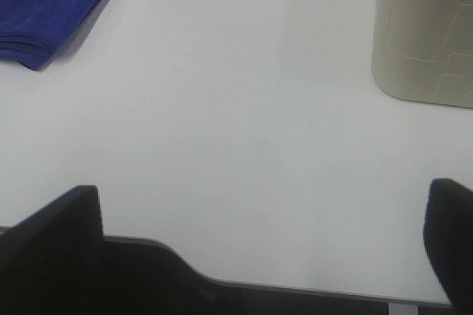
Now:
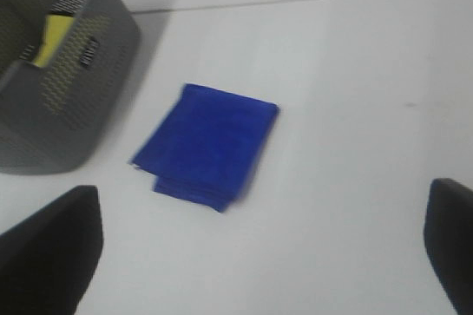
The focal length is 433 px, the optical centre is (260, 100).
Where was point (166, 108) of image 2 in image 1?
out of view
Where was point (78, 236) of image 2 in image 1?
on the gripper
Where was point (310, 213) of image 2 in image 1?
[153, 69]
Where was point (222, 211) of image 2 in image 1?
[36, 68]
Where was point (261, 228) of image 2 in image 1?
[89, 86]
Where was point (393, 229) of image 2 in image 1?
[249, 81]
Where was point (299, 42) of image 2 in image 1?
out of view
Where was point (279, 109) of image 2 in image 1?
out of view
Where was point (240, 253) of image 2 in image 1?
[57, 114]
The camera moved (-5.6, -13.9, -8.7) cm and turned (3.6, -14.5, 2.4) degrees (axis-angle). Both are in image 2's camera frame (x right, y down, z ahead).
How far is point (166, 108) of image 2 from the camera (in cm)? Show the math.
Match in image 1: out of view, so can't triangulate
Depth ~ 70.3 cm
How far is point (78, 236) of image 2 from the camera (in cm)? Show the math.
Match in image 1: it moves with the camera, so can't triangulate
Depth ~ 10.6 cm
